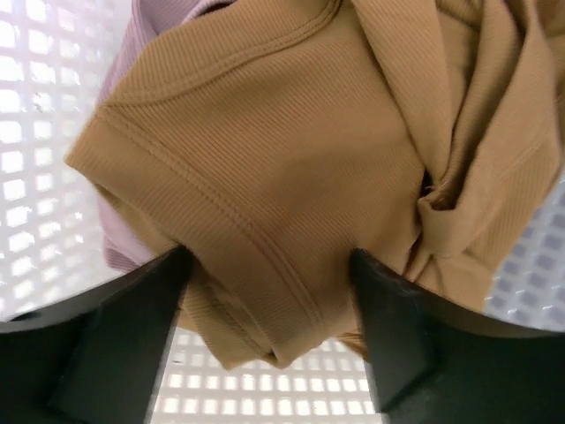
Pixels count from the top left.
farther item, the spot at pixel <81, 230> vs the spot at pixel <509, 128>	the spot at pixel <81, 230>
camera-to-spot at pixel <490, 225> distance	156 mm
direct distance the spot at pixel <209, 339>–the spot at pixel <490, 225>	135 mm
camera-to-spot at pixel <296, 159> distance	126 mm
the spot at pixel <209, 339> depth from viewpoint	149 mm
the spot at pixel <444, 161> / the spot at pixel <296, 159> distance	61 mm
viewer distance to the spot at pixel <444, 161>	137 mm
